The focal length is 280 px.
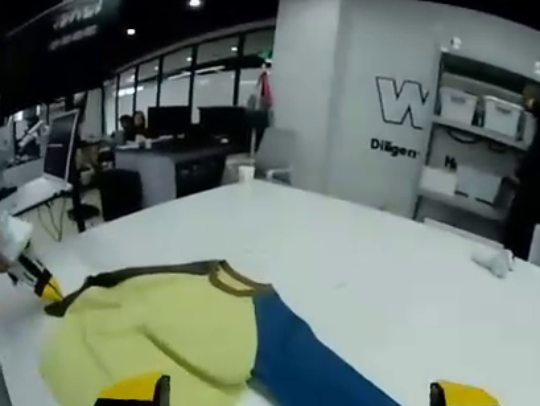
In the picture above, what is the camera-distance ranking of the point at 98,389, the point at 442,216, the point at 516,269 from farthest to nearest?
the point at 442,216
the point at 516,269
the point at 98,389

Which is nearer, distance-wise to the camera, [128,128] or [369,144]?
[369,144]

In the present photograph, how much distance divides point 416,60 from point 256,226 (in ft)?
7.882

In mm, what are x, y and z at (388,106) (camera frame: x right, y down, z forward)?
(1092, -961, 2392)

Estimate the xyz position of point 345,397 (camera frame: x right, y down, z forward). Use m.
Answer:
(0.092, 0.238, 0.276)

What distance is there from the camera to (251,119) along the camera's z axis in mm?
2761

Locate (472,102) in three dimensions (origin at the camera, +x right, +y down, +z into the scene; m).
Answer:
(1.392, -0.800, 1.531)

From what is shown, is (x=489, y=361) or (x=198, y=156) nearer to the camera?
(x=489, y=361)

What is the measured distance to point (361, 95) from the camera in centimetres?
251.6

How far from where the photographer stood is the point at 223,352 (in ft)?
1.112

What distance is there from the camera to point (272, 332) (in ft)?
1.276

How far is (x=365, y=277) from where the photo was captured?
22.37 inches

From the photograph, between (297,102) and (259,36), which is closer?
(297,102)

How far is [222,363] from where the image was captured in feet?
1.027

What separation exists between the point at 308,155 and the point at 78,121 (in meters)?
2.208

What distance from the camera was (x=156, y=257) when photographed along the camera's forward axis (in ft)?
1.982

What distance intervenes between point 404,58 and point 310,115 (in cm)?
109.6

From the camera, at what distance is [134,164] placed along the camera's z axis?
2.598m

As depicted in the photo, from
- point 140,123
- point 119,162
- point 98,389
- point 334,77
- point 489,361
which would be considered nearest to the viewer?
point 98,389

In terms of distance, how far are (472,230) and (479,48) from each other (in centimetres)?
156.8

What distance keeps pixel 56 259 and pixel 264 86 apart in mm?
2532

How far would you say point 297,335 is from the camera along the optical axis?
384 mm

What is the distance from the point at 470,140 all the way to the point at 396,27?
4.271ft
